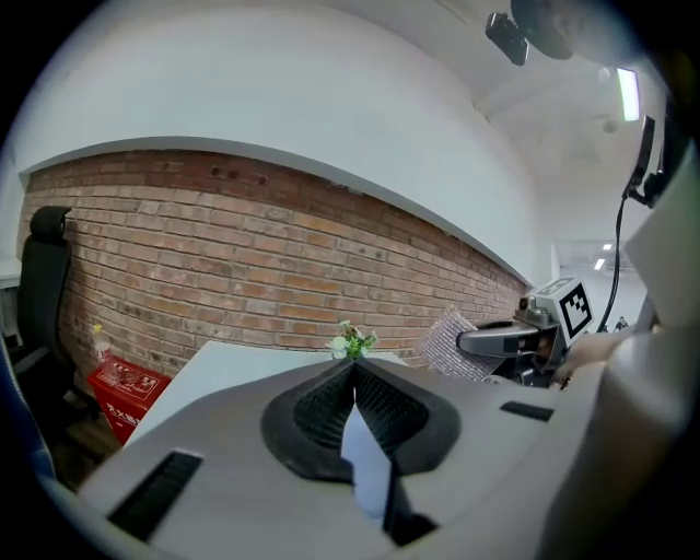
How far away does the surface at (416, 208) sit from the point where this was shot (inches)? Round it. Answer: Somewhere near 25in.
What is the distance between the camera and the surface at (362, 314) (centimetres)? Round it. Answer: The depth is 70cm.
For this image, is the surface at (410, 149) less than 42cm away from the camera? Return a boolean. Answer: false
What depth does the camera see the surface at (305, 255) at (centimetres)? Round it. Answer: About 60cm from the camera.
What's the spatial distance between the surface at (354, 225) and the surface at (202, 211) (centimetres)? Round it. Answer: I get 58cm.
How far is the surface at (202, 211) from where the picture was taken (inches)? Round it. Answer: 17in or so.
